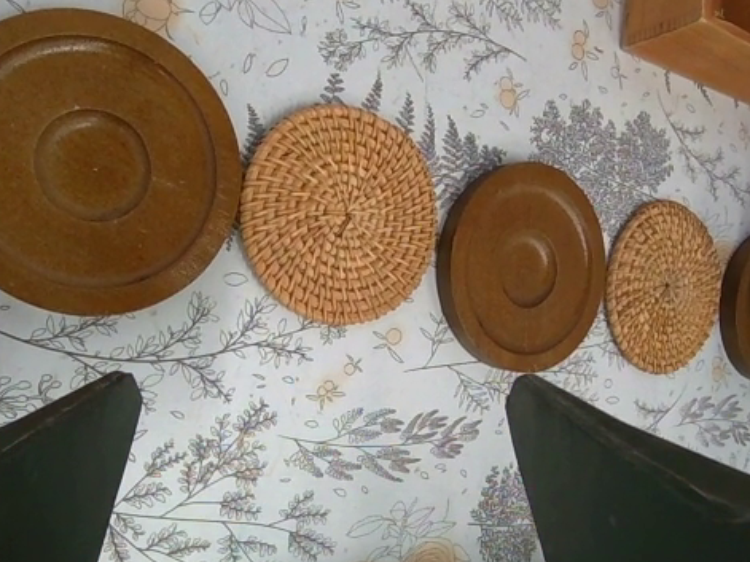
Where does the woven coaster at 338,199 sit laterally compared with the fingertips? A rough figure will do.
Right 5 millimetres.
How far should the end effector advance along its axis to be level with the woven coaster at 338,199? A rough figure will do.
129 millimetres.
